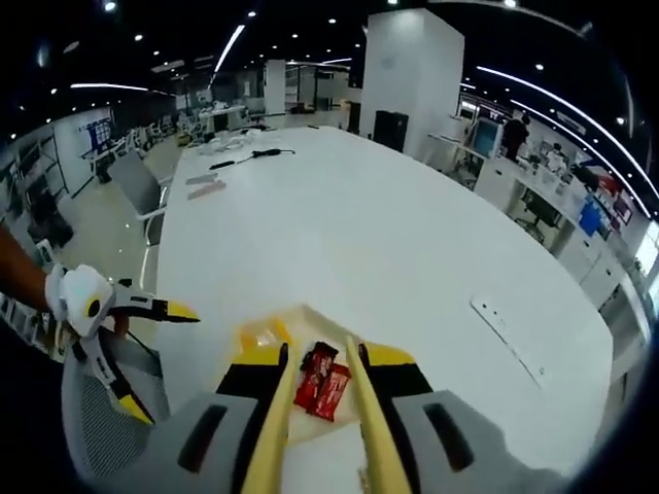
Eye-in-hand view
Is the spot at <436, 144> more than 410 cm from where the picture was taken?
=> No
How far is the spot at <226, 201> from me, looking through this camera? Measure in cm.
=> 62.8
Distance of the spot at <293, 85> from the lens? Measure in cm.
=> 478.2
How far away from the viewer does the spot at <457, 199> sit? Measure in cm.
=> 73.8
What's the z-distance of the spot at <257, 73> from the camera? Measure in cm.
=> 432.0
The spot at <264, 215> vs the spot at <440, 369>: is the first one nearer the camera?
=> No
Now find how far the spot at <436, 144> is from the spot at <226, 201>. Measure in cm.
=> 296.8
